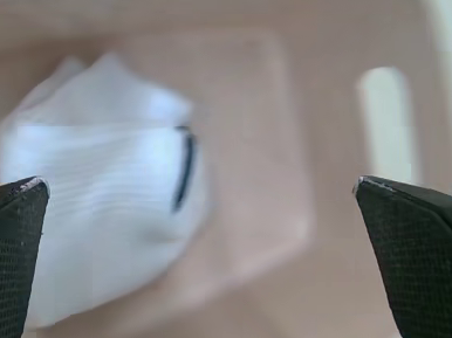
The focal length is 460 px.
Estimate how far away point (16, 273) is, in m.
0.082
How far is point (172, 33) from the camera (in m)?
0.234
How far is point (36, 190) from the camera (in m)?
0.096
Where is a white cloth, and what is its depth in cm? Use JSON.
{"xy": [95, 130], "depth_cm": 18.5}
